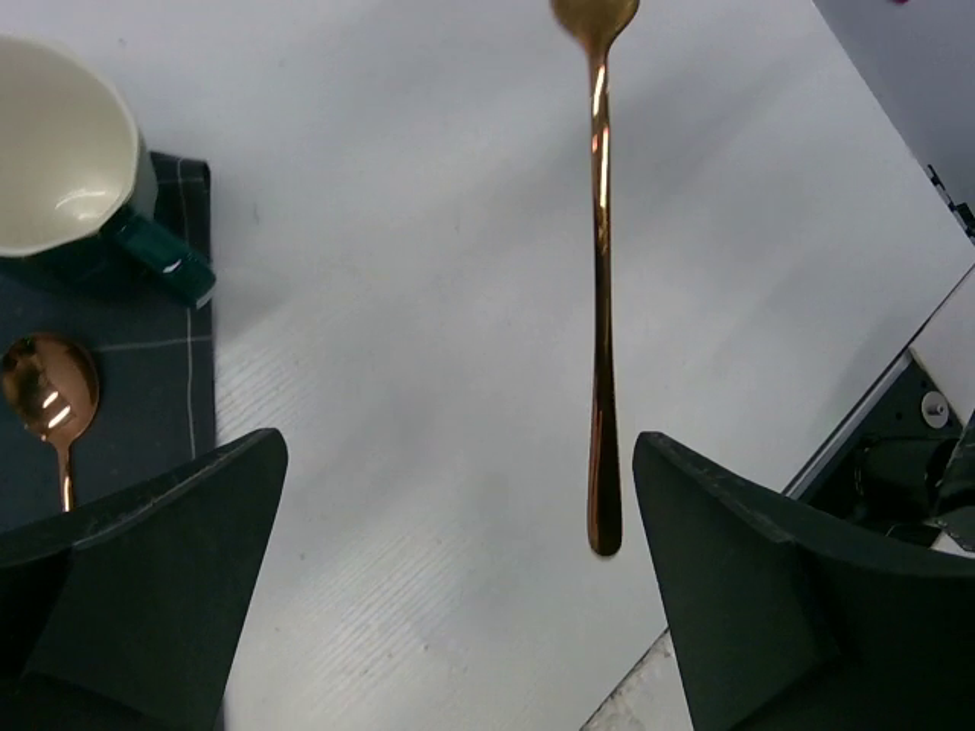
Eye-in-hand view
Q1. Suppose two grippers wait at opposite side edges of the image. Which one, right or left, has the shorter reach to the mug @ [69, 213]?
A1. Left

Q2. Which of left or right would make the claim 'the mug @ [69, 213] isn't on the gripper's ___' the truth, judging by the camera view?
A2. Right

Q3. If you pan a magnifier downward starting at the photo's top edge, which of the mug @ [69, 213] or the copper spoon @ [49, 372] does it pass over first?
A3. The mug

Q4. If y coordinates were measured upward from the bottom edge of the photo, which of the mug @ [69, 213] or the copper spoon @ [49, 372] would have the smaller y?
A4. The copper spoon

